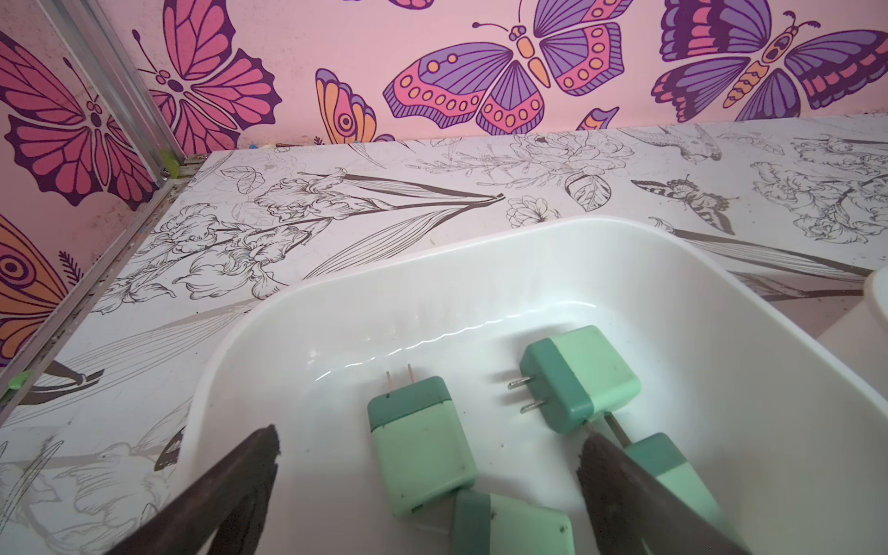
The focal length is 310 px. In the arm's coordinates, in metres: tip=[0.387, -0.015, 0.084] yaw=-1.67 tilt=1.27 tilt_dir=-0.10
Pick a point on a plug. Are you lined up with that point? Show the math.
Plug: at (427, 463)
Spot straight below the gripper: (432, 493)
Gap right in the picture ≈ -0.002 m
Gap up in the picture ≈ 0.010 m
Picture right, in the arm's axes = (cos(yaw), sin(yaw)) = (cos(-1.67), sin(-1.67)) = (-0.099, -0.995)
Picture up, in the arm's axes = (-sin(yaw), cos(yaw)) = (0.995, -0.099)
Move = gap right · picture right + gap up · picture up = -0.002 · (-0.099, -0.995) + 0.010 · (0.995, -0.099) = (0.010, 0.001) m
New position = tip + move = (0.387, -0.015) + (0.010, 0.001) = (0.397, -0.014) m
Distance to move = √(0.010² + 0.001²) = 0.010 m
Lined up (within 0.02 m)? 0.010 < 0.02, so yes
